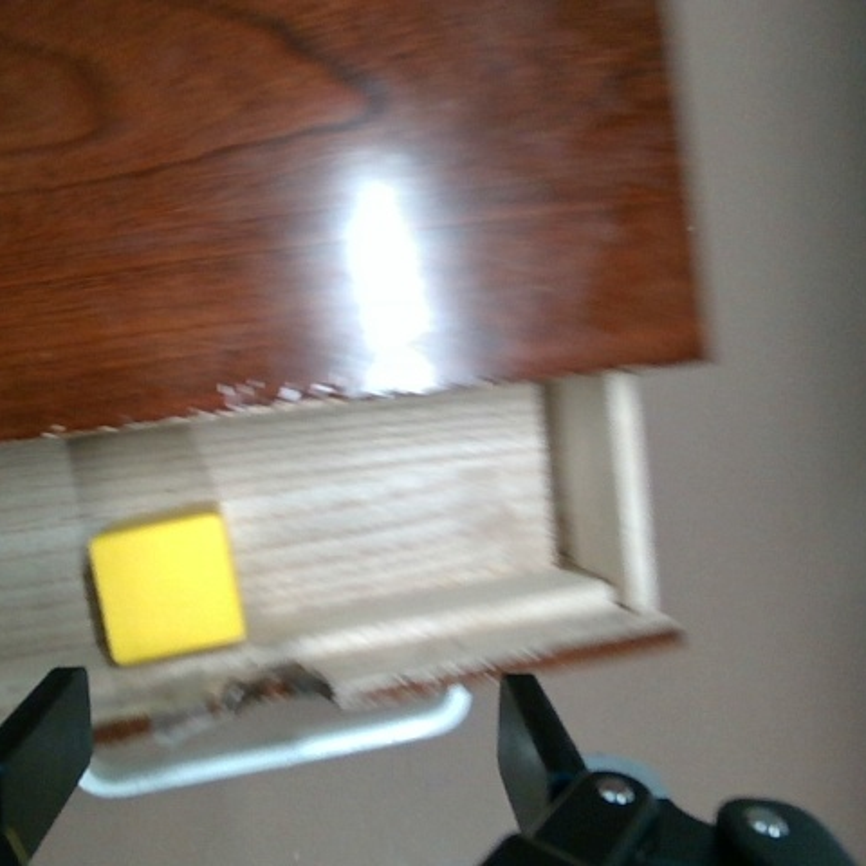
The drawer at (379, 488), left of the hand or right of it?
That's right.
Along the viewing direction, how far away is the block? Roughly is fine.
That's 264 mm.
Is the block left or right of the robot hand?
Confirmed: left.
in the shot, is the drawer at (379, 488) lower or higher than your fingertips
In the shot, the drawer at (379, 488) appears higher than the fingertips.
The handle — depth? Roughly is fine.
About 287 mm.
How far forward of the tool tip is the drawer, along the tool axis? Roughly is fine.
It's 158 mm.
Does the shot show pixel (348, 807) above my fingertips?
No.
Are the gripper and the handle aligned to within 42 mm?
no
